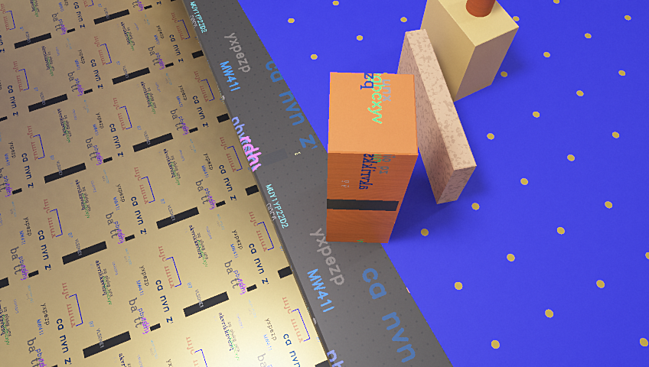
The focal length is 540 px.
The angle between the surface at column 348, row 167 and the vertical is 0°.
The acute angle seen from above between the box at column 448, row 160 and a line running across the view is 78°.
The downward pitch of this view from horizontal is 65°.
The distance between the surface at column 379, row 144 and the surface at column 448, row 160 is 4.6 in.
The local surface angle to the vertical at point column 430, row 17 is 0°.
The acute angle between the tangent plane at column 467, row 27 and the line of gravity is 89°.
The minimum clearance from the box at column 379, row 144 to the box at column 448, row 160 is 1.4 in.
